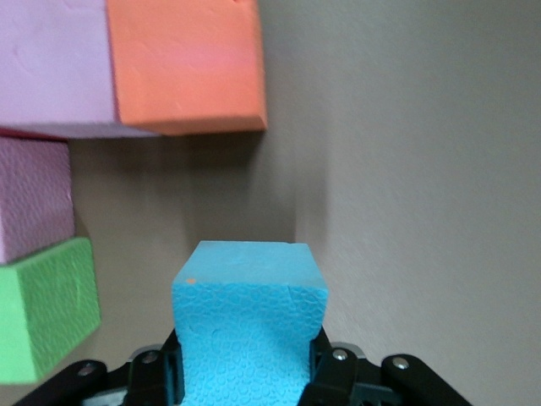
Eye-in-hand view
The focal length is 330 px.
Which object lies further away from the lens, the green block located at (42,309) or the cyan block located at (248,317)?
the green block
